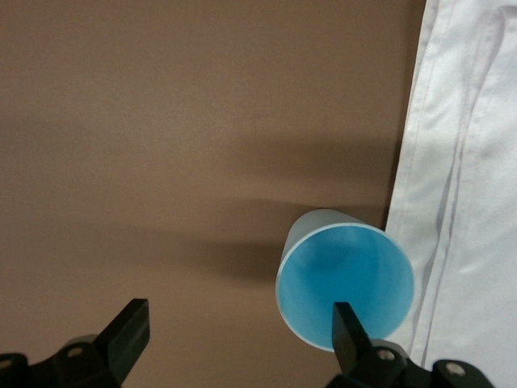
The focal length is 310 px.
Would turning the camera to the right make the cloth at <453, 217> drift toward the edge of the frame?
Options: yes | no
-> no
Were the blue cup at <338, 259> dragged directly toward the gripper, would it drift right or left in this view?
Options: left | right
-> left
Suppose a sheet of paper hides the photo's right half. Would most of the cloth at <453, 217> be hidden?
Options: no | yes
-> yes
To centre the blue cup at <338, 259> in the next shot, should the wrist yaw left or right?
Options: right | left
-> right
